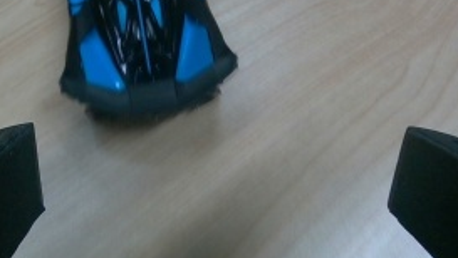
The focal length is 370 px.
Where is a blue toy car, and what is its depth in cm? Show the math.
Location: (150, 61)
Edges: (71, 20), (213, 20)
Span in the image = 213 - 71 = 142 px
Actual span ≈ 6.2 cm
Distance from the camera = focal length × actual span / span in the image = 370 × 6.2 / 142 = 16.2 cm
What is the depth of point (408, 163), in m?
0.083
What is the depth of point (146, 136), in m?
0.164
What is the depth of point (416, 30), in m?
0.186
